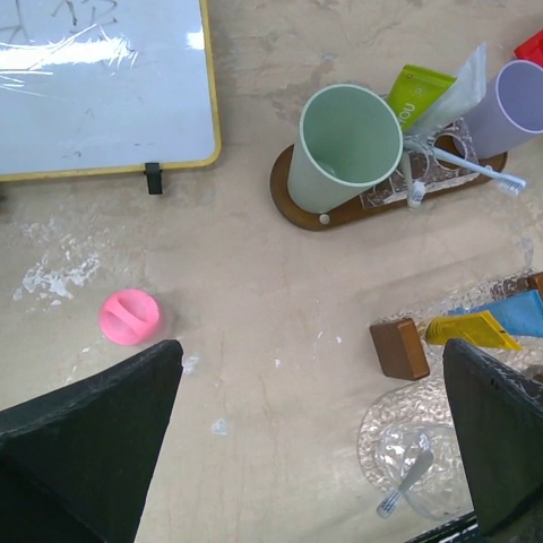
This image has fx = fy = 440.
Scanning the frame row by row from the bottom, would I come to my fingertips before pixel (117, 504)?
No.
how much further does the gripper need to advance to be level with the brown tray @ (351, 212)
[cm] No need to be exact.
It's 29 centimetres.
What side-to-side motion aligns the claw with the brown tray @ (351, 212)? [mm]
Close to 27 millimetres right.
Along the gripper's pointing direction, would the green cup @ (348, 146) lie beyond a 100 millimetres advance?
Yes.
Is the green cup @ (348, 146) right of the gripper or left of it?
Right for the green cup @ (348, 146).
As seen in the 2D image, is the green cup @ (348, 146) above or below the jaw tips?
In the 2D image, the green cup @ (348, 146) is above the jaw tips.
